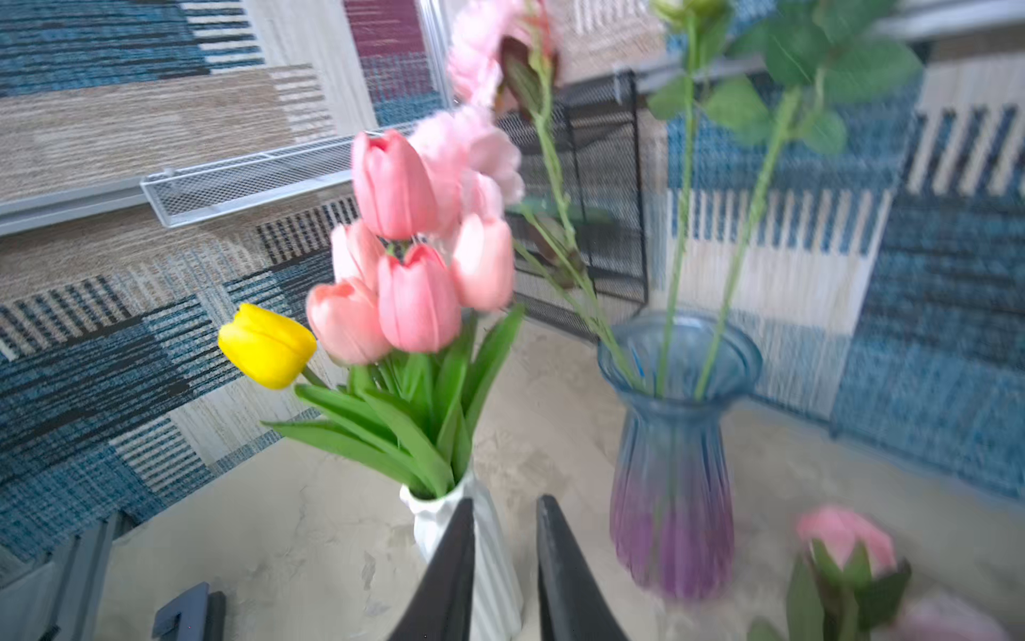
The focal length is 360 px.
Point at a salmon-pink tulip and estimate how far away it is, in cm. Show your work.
Location: (422, 314)
Endpoints: (404, 262), (430, 352)
Span in the image = √((430 - 404)² + (352 - 262)²) = 94 px
Real span ≈ 4.0 cm
Depth = focal length · real span / span in the image = 360 · 4.0 / 94 = 15.3 cm
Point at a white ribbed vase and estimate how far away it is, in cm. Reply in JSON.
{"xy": [428, 526], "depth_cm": 24.5}
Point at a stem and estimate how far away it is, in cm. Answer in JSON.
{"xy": [791, 96], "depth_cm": 23.0}
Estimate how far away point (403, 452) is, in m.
0.216
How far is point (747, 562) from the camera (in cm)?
33.3
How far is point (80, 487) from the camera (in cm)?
51.9
